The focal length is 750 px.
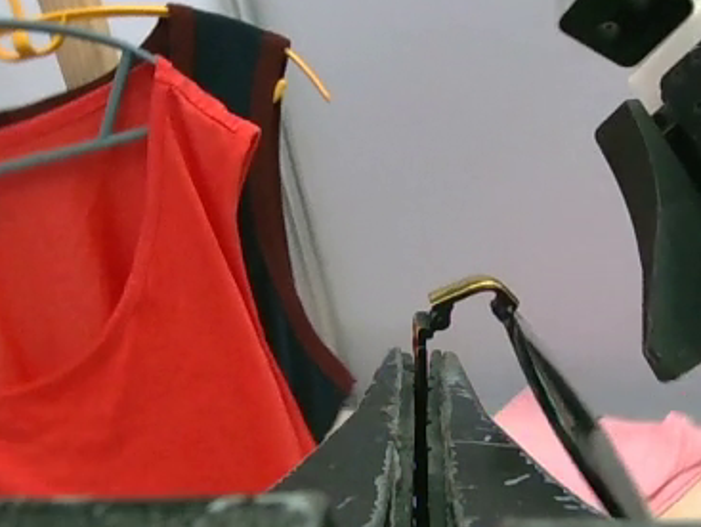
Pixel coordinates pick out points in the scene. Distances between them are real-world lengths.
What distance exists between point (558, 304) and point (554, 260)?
0.174ft

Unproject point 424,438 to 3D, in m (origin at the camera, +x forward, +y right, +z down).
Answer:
(0.100, 0.010, 0.024)

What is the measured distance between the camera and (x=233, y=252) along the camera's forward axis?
1.561 ft

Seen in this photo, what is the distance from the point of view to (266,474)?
500 millimetres

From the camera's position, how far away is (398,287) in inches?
37.46

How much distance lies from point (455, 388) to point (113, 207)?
400mm

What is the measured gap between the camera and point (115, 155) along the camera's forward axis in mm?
474

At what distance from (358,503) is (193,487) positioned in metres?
0.45

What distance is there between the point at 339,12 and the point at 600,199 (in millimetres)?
369

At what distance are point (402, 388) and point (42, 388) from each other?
40.8 cm

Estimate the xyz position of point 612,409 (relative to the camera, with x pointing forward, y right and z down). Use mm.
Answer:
(843, 305, 171)

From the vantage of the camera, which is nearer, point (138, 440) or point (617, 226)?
point (138, 440)

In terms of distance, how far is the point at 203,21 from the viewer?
53.7cm

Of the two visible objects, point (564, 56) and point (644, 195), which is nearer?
point (644, 195)

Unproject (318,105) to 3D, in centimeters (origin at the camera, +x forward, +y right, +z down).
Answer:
(92.9, -3.8, -19.3)

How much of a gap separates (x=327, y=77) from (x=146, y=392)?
0.53m

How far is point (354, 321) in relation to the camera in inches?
39.75

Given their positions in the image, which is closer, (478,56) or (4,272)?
(4,272)

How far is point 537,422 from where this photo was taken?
766 mm

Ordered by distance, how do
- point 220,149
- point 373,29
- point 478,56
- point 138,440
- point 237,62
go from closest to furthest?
point 220,149 < point 138,440 < point 237,62 < point 478,56 < point 373,29

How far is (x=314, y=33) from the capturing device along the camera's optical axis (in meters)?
0.90

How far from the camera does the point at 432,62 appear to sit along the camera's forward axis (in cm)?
83.0

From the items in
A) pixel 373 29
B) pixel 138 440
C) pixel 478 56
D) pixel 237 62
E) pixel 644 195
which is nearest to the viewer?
pixel 644 195
